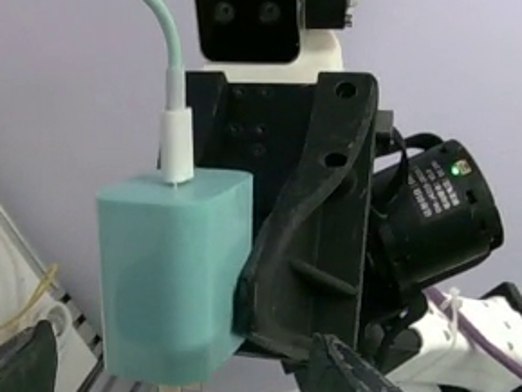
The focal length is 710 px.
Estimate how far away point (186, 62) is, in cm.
73.6
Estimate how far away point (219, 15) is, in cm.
27.8
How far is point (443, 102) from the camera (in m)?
0.709
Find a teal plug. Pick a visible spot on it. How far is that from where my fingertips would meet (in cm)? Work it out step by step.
Where the fingertips would meet: pixel (180, 345), depth ≈ 14.9 cm
Teal plug: pixel (172, 239), depth ≈ 14.9 cm
Ahead = object depth − fingertip depth = 14.9 − 14.9 = 0.0 cm
Right of the fingertips ≈ -0.2 cm
Down from the fingertips ≈ -2.2 cm
Distance = √(ahead² + right² + down²) = √(0.0² + (-0.2)² + (-2.2)²) = 2.2 cm
